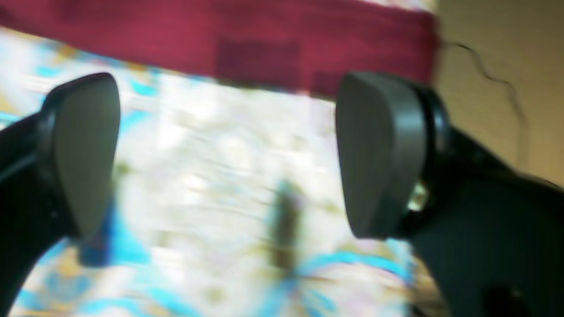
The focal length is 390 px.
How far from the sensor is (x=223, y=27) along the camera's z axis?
17.0 cm

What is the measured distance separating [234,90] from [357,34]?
6.4 cm

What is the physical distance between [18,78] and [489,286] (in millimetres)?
175

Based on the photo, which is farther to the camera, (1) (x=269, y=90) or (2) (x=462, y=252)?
(1) (x=269, y=90)

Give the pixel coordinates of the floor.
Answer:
(563,5)

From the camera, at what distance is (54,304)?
0.526 feet

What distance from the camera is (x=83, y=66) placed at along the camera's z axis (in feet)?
0.517

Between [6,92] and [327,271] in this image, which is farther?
[327,271]

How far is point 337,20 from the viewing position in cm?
18.2

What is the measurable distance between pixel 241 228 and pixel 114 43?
9.9cm

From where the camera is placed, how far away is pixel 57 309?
0.160m

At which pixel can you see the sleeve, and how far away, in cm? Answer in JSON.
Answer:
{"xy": [205, 19], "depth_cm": 16.8}

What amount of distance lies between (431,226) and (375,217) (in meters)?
0.011

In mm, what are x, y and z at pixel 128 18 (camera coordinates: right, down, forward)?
(-67, -61, 158)

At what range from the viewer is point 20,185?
6.8 centimetres

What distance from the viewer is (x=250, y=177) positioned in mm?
179

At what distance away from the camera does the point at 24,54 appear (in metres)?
0.151

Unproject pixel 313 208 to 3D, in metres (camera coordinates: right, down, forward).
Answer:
(0.014, 0.023, 0.188)

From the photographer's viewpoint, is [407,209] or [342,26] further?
[342,26]
